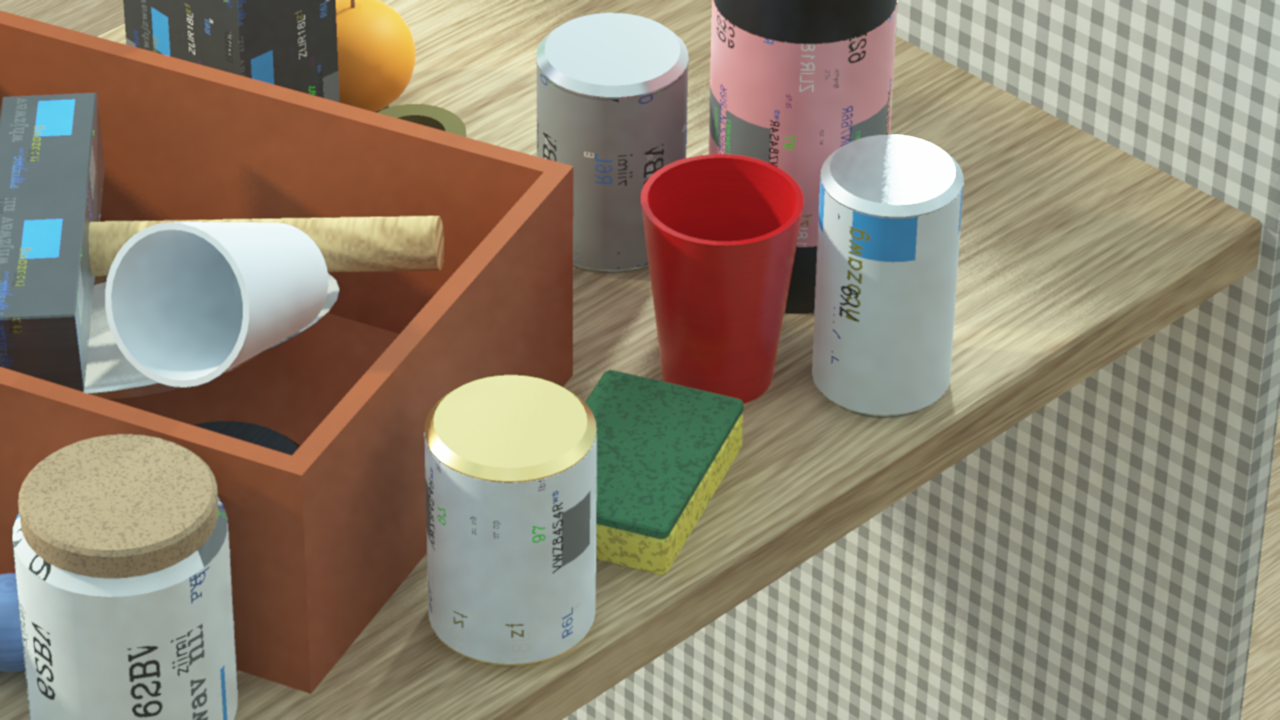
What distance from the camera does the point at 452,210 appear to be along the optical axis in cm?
204.3

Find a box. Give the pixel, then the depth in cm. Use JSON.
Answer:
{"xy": [48, 233], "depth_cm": 197.2}

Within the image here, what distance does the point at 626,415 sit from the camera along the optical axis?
2010 millimetres

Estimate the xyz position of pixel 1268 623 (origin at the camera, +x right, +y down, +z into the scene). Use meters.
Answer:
(0.488, 0.205, 3.378)

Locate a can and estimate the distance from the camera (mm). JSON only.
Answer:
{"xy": [511, 520], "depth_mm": 1853}

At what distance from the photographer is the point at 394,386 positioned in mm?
1885

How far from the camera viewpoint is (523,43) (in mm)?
2321

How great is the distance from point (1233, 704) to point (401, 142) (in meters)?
0.630

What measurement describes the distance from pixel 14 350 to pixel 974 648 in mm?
766

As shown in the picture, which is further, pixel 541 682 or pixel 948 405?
pixel 948 405

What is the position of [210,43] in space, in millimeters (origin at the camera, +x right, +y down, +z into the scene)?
(-212, -157, 2150)

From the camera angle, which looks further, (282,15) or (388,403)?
(282,15)

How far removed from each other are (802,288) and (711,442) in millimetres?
148

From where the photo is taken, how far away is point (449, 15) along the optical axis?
7.688 feet

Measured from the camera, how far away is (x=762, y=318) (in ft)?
6.665

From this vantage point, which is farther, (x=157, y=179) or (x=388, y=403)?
(x=157, y=179)

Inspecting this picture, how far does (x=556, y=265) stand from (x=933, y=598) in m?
0.564

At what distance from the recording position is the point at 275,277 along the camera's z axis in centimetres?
190.6

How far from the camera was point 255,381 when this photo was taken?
206.9cm
